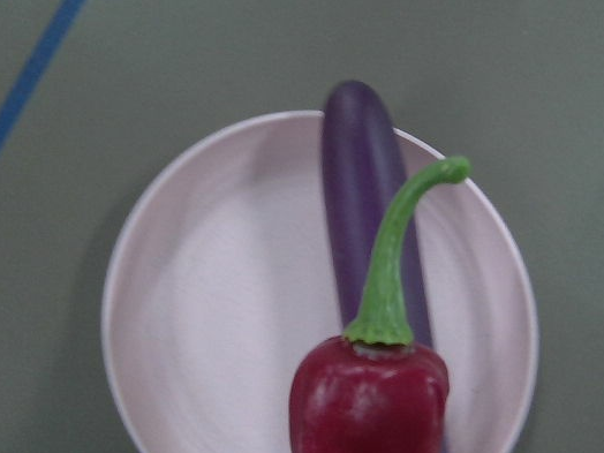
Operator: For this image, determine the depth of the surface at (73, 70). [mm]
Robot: 285
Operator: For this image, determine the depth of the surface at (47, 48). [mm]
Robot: 286
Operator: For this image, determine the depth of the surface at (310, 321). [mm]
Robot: 271
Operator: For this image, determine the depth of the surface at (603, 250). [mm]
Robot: 280
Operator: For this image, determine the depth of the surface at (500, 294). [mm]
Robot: 261
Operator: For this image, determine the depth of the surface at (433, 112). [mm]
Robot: 285
